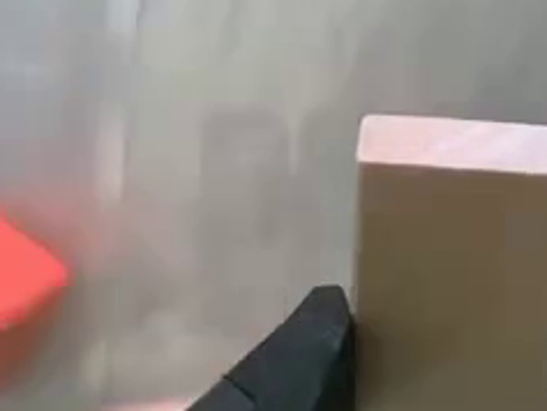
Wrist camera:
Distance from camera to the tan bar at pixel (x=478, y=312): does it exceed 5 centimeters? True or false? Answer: True.
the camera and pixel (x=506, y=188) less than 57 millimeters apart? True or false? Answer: False.
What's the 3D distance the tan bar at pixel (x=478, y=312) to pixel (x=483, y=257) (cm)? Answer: Close to 0.8 centimeters.
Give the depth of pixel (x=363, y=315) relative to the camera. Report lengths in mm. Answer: 92 millimeters, roughly.
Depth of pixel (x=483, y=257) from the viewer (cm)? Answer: 8.4 centimeters or so.
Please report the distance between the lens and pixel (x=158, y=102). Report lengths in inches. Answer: 6.8 inches, roughly.
